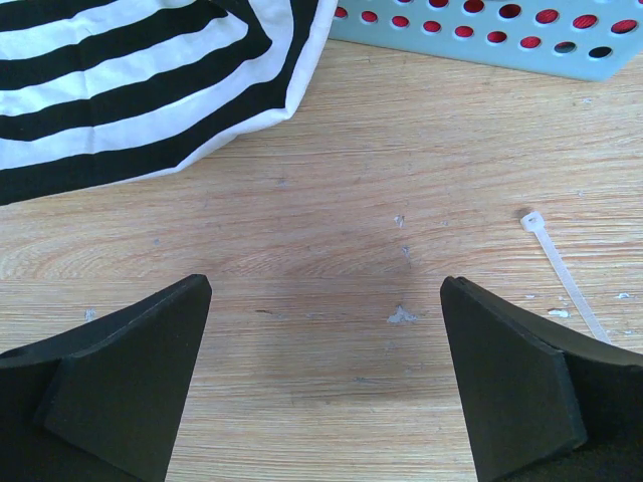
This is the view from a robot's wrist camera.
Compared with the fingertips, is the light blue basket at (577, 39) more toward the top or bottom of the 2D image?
top
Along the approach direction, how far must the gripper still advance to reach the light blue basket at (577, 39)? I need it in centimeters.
8.9 cm
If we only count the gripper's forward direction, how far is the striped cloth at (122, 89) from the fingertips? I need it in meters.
0.110 m
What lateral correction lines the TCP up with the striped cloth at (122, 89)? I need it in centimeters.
9.7 cm left
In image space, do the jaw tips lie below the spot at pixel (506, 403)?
no
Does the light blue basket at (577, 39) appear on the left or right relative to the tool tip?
right
